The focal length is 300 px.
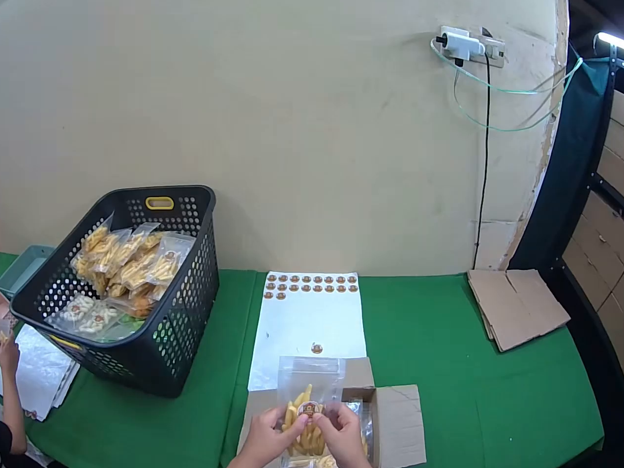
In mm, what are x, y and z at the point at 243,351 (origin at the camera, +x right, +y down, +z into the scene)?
(-182, 332, 787)

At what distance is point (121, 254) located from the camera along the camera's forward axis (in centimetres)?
71.4

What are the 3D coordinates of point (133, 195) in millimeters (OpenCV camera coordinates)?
(-577, -124, 850)

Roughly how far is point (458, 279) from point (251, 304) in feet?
2.562

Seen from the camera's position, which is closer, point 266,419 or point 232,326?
point 266,419

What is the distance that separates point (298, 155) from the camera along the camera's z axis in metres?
0.807

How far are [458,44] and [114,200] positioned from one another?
107.9cm

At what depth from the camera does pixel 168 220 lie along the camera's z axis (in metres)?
0.884

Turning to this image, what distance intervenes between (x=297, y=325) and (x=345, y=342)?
0.509ft

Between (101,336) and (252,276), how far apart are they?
559 mm

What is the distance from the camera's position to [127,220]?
0.882 m

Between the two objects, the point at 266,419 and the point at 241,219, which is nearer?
the point at 266,419

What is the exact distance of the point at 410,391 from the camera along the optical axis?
0.602 meters

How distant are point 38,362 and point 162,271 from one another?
23.94 inches

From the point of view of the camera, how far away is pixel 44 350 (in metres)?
0.660

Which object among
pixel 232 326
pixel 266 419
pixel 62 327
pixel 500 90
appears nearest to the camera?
pixel 266 419

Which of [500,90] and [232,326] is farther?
[232,326]

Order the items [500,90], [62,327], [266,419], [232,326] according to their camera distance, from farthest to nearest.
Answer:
[232,326], [500,90], [62,327], [266,419]

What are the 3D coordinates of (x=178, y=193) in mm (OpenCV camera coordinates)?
(-402, -122, 842)

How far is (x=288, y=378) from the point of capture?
395 millimetres

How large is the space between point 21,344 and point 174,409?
675 mm

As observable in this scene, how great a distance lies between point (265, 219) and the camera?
3.051 feet

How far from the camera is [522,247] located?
0.991m
